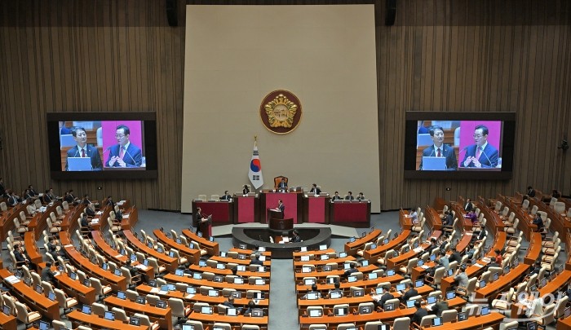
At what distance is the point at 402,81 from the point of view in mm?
22125

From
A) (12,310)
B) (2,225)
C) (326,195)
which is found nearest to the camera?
(12,310)

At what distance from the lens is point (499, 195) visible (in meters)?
21.6

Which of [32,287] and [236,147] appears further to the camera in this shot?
[236,147]

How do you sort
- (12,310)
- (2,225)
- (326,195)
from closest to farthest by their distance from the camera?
(12,310)
(2,225)
(326,195)

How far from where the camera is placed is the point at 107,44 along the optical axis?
2195 centimetres

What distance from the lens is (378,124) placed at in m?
22.0

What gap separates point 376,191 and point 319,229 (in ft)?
13.0

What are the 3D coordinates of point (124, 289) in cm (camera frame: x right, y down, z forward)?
(-411, 318, 1338)

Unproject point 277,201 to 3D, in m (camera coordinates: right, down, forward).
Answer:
(-0.30, 1.44, 20.53)

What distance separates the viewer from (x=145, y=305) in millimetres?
11766

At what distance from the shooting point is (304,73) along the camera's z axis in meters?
21.6

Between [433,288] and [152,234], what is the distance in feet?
35.7

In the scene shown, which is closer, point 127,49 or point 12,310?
point 12,310

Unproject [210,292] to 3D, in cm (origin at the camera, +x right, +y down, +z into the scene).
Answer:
(-179, 304, 1245)

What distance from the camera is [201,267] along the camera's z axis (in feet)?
48.4

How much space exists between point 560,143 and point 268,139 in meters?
12.5

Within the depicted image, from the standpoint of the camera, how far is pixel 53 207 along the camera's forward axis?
20.0m

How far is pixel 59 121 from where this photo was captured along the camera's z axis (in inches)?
865

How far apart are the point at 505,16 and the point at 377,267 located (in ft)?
43.1

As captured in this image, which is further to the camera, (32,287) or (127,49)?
(127,49)

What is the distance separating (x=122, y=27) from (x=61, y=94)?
3.89 metres

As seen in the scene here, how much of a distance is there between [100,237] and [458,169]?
47.2 feet
